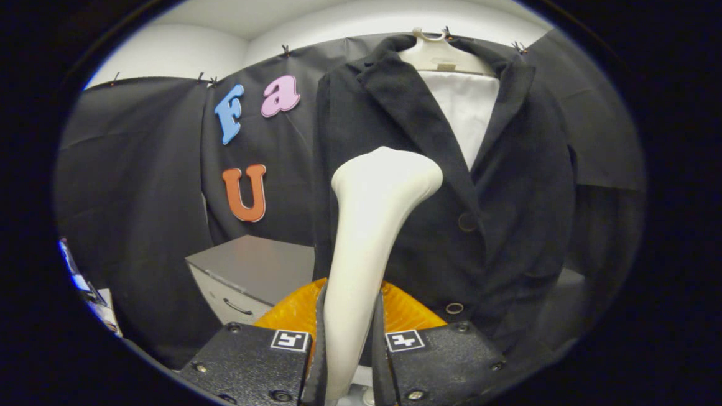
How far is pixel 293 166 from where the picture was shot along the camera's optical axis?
75.5 cm

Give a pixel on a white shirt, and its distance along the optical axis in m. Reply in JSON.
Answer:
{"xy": [468, 112], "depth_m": 0.200}

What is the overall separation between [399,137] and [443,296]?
0.22m

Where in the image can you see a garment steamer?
(372, 221)

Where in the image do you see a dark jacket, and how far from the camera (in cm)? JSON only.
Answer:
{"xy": [509, 178], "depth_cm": 17.9}

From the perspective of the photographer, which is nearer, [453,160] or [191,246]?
[453,160]

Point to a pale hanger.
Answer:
(440, 50)

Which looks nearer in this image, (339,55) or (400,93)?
(400,93)

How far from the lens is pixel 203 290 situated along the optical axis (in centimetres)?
44.3

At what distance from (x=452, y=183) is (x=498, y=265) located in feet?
0.43

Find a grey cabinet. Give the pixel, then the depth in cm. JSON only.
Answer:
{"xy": [254, 274], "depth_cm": 41.3}

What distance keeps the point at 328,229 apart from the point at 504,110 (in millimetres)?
295

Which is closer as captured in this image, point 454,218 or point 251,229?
point 454,218

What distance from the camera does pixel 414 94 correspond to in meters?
0.19

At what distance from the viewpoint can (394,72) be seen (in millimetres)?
195

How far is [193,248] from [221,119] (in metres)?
0.79

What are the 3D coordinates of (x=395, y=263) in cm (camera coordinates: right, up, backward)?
(4.0, -8.1, -22.2)

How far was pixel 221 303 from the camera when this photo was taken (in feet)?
1.35

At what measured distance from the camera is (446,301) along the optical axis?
0.20 m

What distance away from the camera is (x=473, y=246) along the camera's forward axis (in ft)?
0.62

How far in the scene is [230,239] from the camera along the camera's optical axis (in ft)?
2.90

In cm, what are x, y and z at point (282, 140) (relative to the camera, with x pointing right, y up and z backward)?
(-32.1, 29.7, -74.4)
